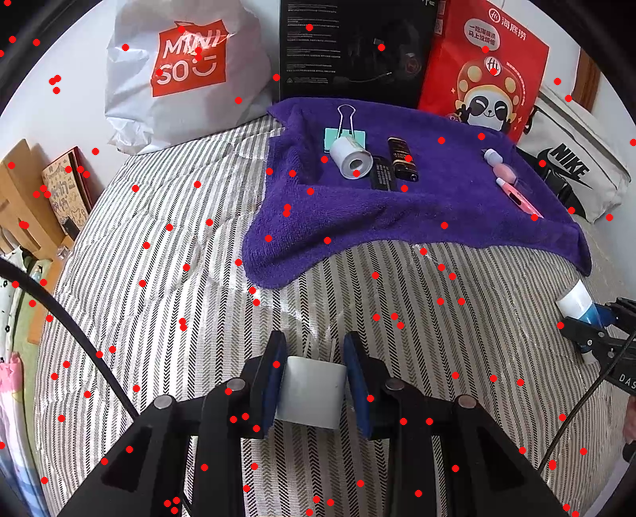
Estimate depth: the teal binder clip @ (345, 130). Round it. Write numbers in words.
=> twenty-one centimetres
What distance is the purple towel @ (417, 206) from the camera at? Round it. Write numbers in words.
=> fourteen centimetres
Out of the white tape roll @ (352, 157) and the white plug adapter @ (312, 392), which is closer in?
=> the white plug adapter
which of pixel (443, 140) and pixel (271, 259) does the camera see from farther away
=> pixel (443, 140)
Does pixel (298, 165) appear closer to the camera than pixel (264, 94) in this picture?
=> yes
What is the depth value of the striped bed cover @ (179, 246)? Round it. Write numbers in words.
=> sixteen centimetres
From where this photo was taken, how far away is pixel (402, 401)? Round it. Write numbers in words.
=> seven centimetres
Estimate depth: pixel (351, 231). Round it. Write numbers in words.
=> fifteen centimetres
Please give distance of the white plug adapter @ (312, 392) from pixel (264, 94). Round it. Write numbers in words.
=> thirty-five centimetres
